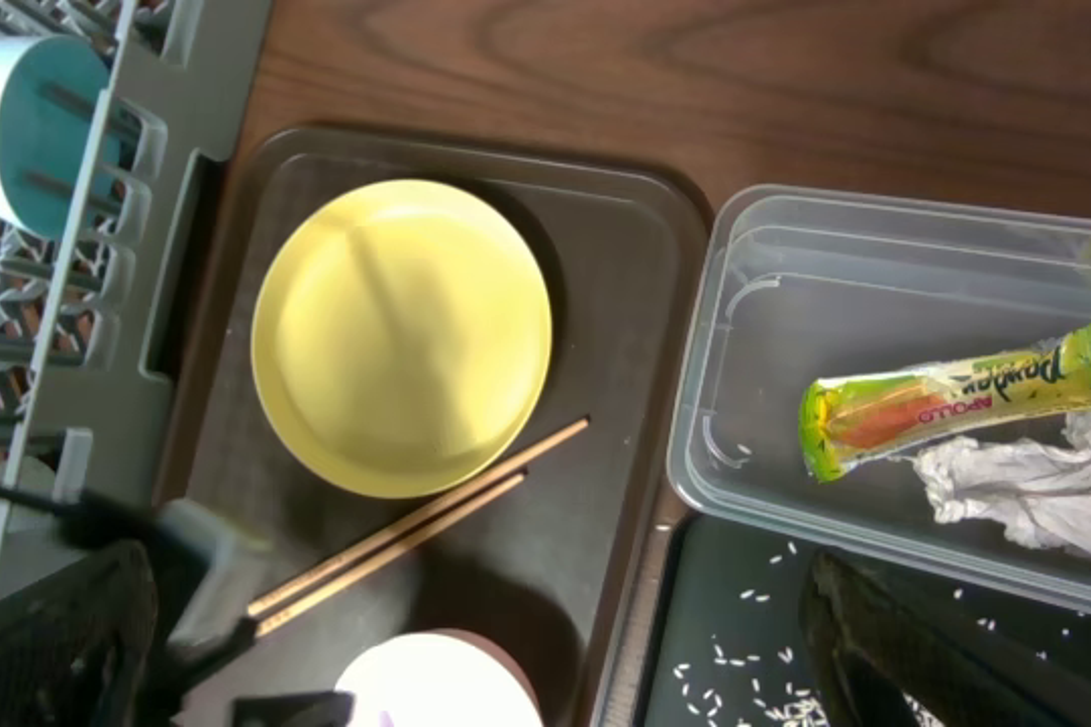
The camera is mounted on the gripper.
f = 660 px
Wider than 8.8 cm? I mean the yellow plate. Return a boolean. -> true
